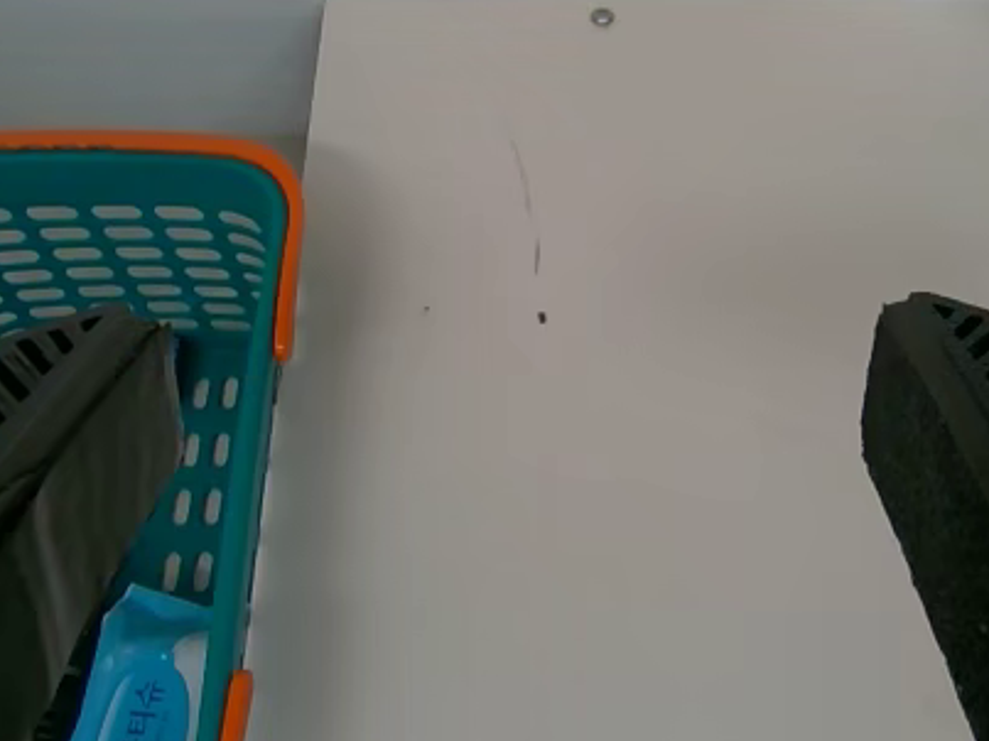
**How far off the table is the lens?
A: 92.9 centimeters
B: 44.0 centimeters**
B

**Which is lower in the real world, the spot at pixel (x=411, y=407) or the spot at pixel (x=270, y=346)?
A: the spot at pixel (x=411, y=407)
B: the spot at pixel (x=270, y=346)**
A

